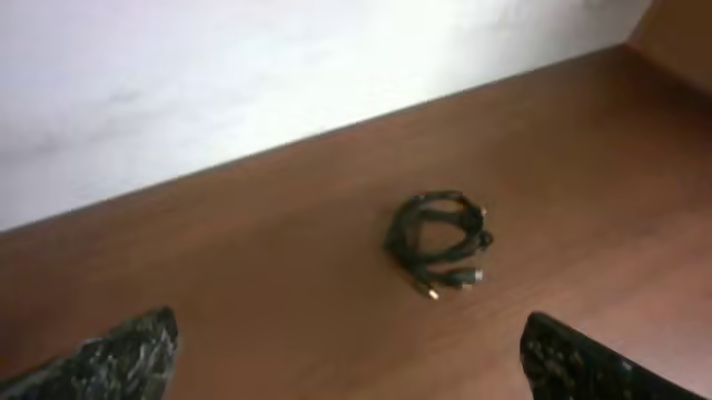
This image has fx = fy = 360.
Point <247, 277> and point <313, 80>: which of them is farther from the lens?
Answer:
Point <313, 80>.
Depth reading at point <662, 151>?
Answer:
Roughly 0.681 meters.
What distance is point <523, 250> from the camera at?
Answer:
Roughly 0.550 meters.
Could you tell me how far apart point <523, 250> and point <411, 106> really are?
Answer:
Roughly 0.365 meters.
